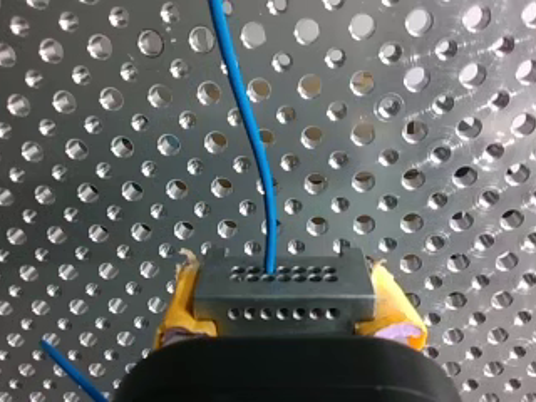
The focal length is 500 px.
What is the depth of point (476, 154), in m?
0.20
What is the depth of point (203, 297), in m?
0.12
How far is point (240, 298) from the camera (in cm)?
11.8
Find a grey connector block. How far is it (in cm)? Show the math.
Pixel: (309, 300)
Edges: (194, 293), (372, 291)
Span in pixels = √((372 - 194)² + (293 - 291)²) = 178 px
True span ≈ 4.2 cm
Depth = focal length · true span / span in pixels = 500 · 4.2 / 178 = 11.8 cm
